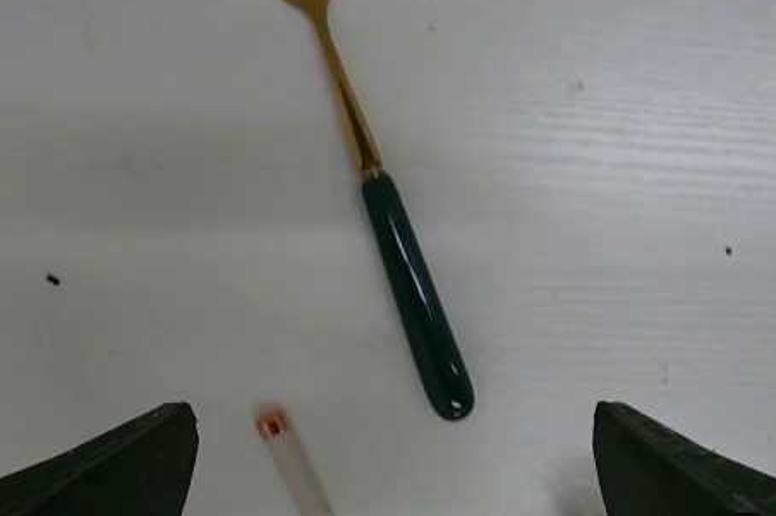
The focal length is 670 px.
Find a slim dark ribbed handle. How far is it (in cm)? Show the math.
Pixel: (435, 350)
Edge pixels: (372, 179), (460, 419)
Apparent size = sqrt((460 - 372)^2 + (419 - 179)^2) = 256 px
Real size ≈ 8.2 cm
Distance = focal length * real size / apparent size = 670 * 8.2 / 256 = 21.5 cm
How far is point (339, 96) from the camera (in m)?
0.203
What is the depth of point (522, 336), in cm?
22.4
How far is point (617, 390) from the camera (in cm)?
22.9
